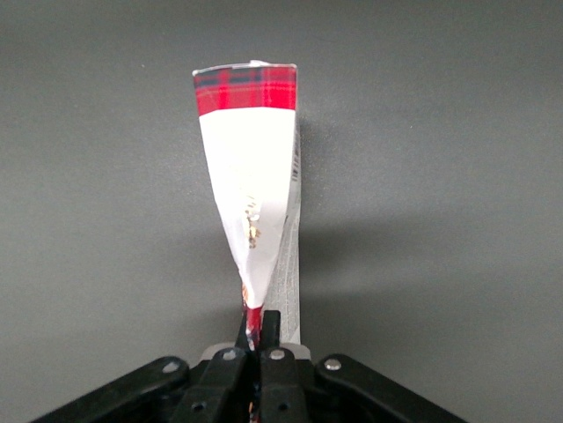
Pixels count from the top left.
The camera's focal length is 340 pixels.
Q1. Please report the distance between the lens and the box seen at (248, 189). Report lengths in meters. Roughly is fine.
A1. 0.12 m or so.

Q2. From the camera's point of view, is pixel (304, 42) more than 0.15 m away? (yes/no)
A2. yes

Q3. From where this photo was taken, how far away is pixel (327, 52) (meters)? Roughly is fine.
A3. Close to 0.23 m.

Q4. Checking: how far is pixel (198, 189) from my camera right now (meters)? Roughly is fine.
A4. Looks like 0.24 m.

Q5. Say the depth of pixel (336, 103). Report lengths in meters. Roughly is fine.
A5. Roughly 0.23 m from the viewpoint.

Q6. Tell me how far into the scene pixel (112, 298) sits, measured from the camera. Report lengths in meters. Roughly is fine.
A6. Maybe 0.24 m.

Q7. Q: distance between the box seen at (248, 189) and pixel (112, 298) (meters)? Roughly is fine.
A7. That's roughly 0.18 m.

